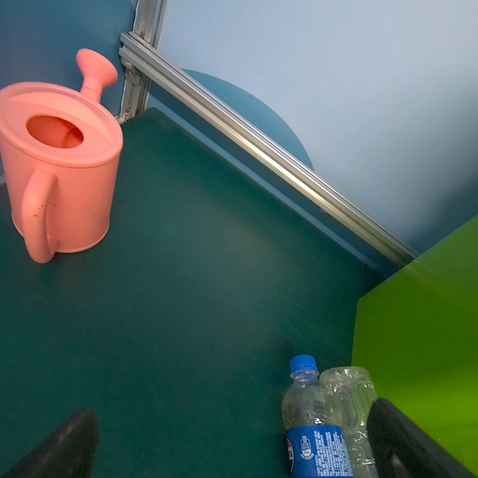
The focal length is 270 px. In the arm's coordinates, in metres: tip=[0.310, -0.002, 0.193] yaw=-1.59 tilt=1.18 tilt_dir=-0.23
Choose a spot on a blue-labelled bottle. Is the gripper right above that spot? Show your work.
Blue-labelled bottle: at (314, 423)
Spot straight below the gripper: (124, 454)
Offset right in the image ≈ 0.166 m
Offset up in the image ≈ 0.024 m
Image right, in the arm's axes = (cos(yaw), sin(yaw)) = (cos(-1.59), sin(-1.59)) = (-0.019, -1.000)
Image up, in the arm's axes = (-sin(yaw), cos(yaw)) = (1.000, -0.019)
Move = offset right × image right + offset up × image up = 0.166 × (-0.019, -1.000) + 0.024 × (1.000, -0.019) = (0.021, -0.166) m
Target = tip + move = (0.310, -0.002) + (0.021, -0.166) = (0.331, -0.168) m
Length of the move = √(0.021² + (-0.166)²) = 0.167 m
Lined up (within 0.02 m)? 0.167 ≥ 0.02, so no
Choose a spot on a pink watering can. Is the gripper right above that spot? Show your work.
Pink watering can: at (59, 166)
Spot straight below the gripper: (124, 454)
Offset right in the image ≈ -0.106 m
Offset up in the image ≈ 0.161 m
Image right, in the arm's axes = (cos(yaw), sin(yaw)) = (cos(-1.59), sin(-1.59)) = (-0.019, -1.000)
Image up, in the arm's axes = (-sin(yaw), cos(yaw)) = (1.000, -0.019)
Move = offset right × image right + offset up × image up = -0.106 × (-0.019, -1.000) + 0.161 × (1.000, -0.019) = (0.163, 0.103) m
Target = tip + move = (0.310, -0.002) + (0.163, 0.103) = (0.473, 0.101) m
Length of the move = √(0.163² + 0.103²) = 0.193 m
Lined up (within 0.02 m)? 0.193 ≥ 0.02, so no
